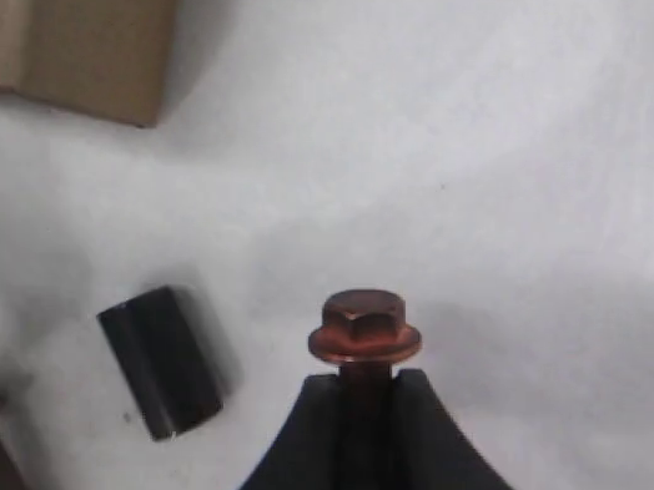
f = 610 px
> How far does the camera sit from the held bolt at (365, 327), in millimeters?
101 millimeters
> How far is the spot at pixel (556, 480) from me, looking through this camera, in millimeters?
167 millimeters
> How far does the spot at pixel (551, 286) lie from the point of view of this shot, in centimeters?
16.3 centimeters
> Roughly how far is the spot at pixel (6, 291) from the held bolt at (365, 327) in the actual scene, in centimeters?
13.1 centimeters
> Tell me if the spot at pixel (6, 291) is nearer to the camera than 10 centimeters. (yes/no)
no
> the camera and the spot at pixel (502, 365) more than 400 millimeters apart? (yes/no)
no
